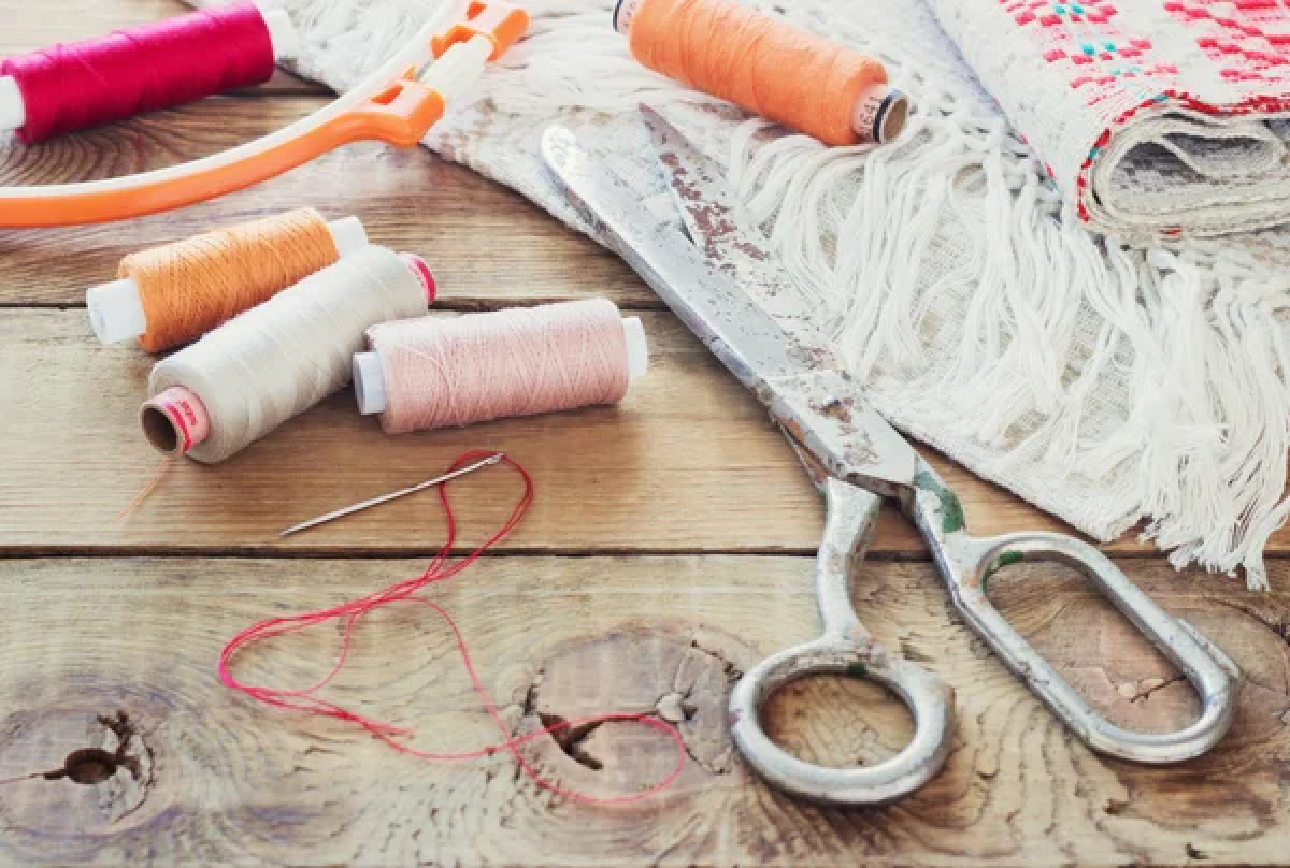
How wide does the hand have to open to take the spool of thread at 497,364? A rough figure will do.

Approximately 1 inch

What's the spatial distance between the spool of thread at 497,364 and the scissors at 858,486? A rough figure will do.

Approximately 3 inches

